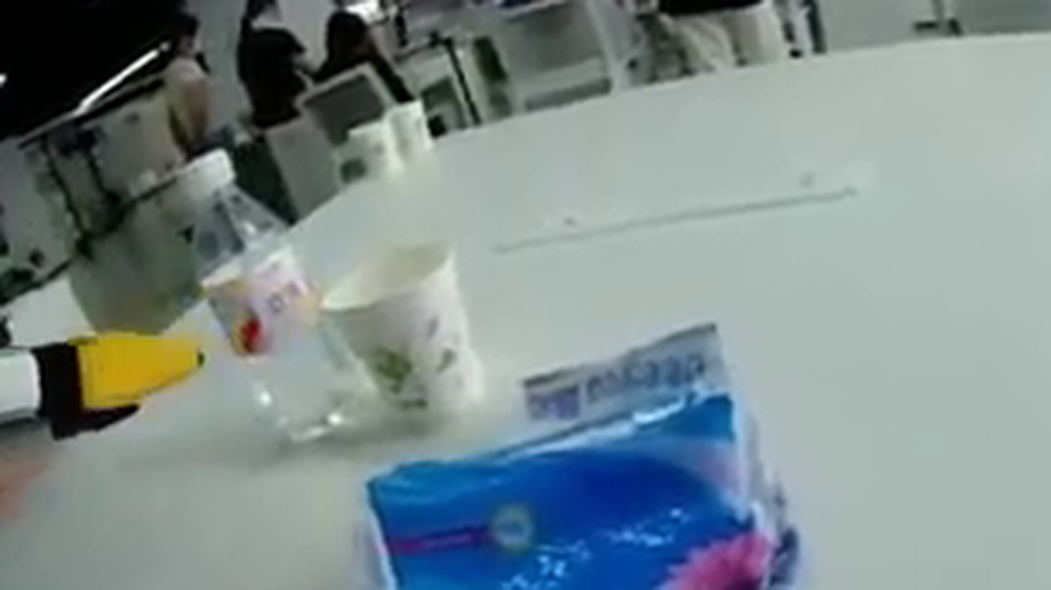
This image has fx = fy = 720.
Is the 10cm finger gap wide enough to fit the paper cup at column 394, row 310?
Yes

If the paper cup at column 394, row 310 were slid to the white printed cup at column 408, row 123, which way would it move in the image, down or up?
Up

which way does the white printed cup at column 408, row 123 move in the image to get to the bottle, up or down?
Down

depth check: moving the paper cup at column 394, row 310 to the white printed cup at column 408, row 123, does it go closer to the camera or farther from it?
Farther

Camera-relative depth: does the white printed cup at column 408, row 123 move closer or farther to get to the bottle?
Closer

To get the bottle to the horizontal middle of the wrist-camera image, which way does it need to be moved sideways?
Right

